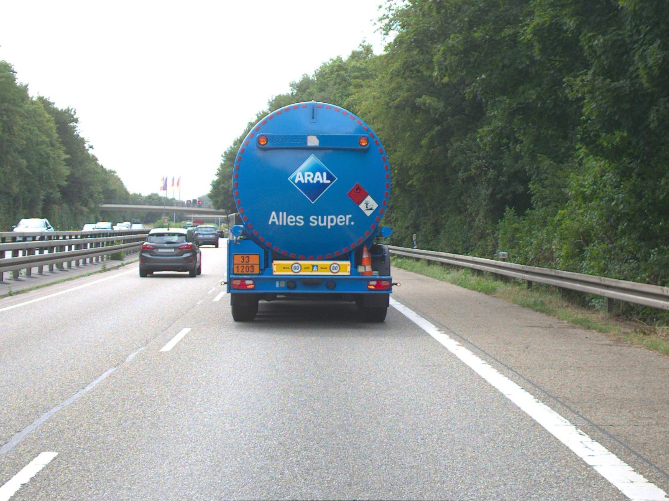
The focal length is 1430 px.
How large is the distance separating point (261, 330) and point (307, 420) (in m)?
9.58

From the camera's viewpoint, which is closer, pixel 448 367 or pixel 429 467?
pixel 429 467

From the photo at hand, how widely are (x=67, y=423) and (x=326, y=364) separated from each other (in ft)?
17.5

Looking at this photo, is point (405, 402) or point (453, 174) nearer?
point (405, 402)

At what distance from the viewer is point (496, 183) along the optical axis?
179 ft

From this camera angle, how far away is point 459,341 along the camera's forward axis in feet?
63.3

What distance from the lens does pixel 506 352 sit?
1766 cm

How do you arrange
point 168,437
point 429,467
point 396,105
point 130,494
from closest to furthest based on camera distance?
point 130,494 → point 429,467 → point 168,437 → point 396,105

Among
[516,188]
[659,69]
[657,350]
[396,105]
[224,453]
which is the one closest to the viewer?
[224,453]

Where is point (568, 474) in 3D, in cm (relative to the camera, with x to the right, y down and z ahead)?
(145, 139, 891)

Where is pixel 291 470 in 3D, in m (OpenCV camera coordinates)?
(-0.27, 1.39, 9.10)

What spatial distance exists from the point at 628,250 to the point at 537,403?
21714 millimetres

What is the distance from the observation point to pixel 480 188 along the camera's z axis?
6335cm

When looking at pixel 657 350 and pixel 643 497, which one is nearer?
pixel 643 497

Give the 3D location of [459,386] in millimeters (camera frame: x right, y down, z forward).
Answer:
(1215, 1317, 13938)

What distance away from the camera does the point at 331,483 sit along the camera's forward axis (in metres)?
8.63

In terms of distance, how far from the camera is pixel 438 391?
44.0ft

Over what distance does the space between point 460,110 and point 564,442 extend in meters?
46.3

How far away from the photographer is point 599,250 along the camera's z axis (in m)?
34.2

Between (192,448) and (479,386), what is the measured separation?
4692 mm

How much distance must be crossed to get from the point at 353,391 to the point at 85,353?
15.9 feet

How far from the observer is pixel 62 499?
798cm

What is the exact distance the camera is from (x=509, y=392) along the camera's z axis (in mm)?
13382
